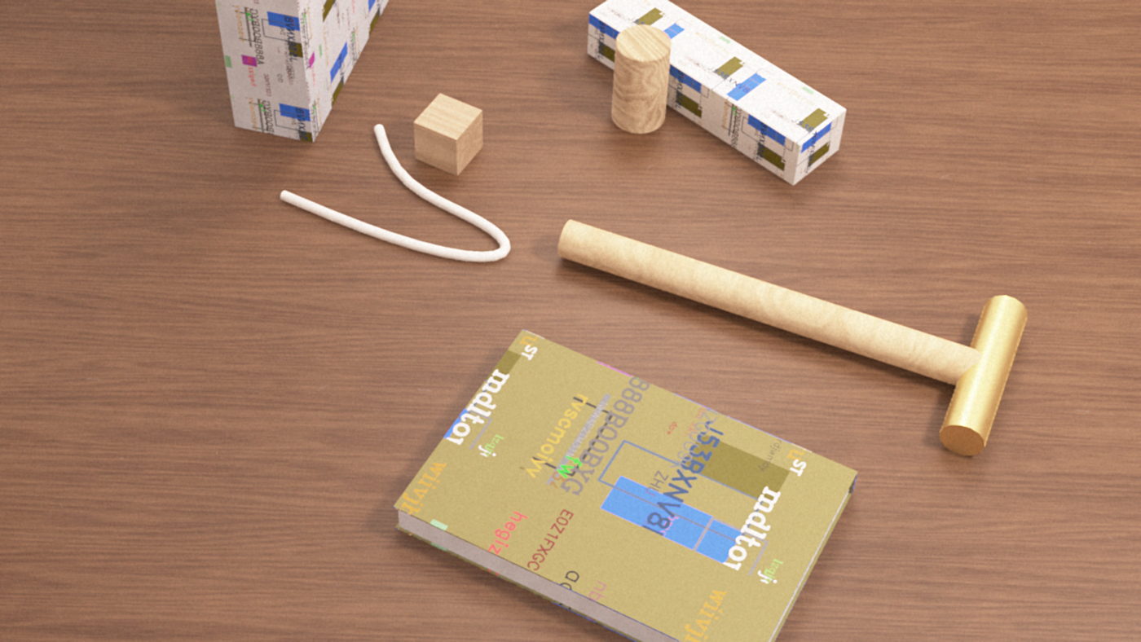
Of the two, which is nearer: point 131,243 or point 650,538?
point 650,538

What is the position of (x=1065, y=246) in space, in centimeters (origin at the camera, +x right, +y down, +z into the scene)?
(32.5, -4.9, 116.2)

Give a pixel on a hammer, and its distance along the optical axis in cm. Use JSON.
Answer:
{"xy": [830, 324], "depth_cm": 108.2}

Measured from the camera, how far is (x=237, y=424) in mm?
1048

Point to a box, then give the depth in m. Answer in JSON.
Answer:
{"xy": [729, 89], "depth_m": 1.196}

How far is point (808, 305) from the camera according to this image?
3.569 feet

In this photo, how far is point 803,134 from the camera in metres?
1.169

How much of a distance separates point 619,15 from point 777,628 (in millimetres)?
479

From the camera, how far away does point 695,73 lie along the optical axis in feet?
3.953

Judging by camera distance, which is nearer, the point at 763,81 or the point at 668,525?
the point at 668,525

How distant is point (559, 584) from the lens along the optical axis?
3.137ft

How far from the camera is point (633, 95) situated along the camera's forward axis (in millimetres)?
1195

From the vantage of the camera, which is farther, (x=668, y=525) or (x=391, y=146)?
(x=391, y=146)

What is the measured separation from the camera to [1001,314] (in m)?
1.086

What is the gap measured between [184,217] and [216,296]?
0.245 feet

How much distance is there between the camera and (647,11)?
1247 mm

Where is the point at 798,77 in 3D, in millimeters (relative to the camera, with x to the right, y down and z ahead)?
(163, -174, 1263)

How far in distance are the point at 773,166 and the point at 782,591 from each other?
34.6 centimetres

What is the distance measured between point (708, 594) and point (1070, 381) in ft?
0.950
